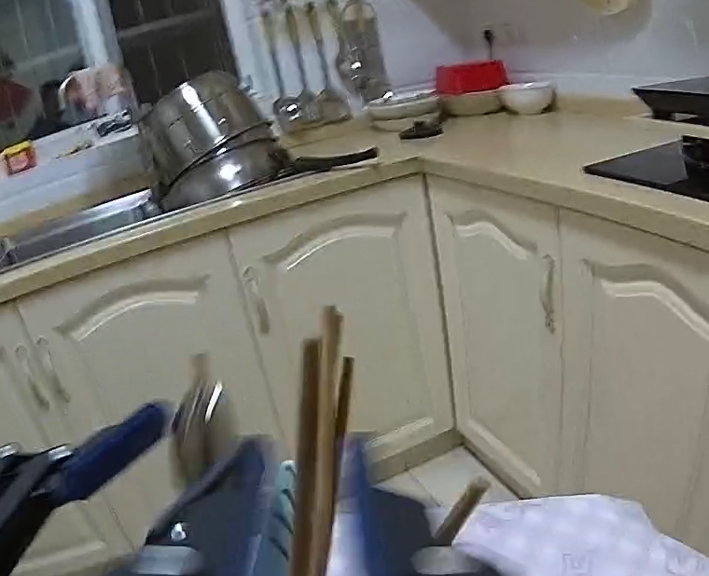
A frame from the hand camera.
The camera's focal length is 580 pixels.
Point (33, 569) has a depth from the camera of 1122 mm.
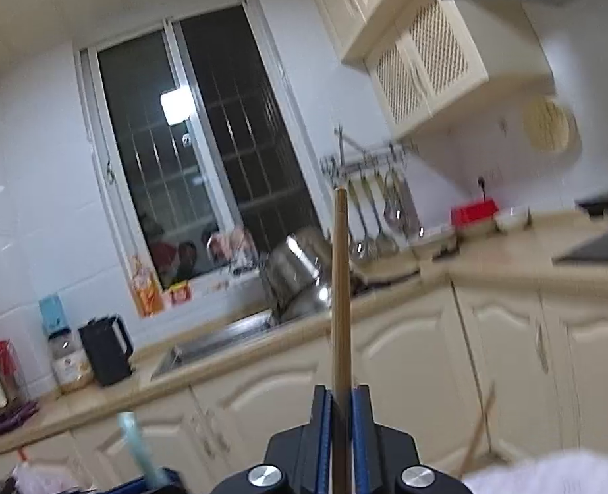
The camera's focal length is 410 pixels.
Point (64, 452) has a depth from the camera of 1004 mm.
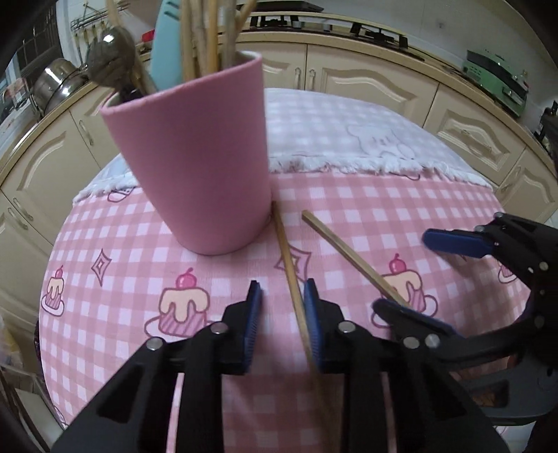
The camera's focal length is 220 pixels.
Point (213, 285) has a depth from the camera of 132 mm.
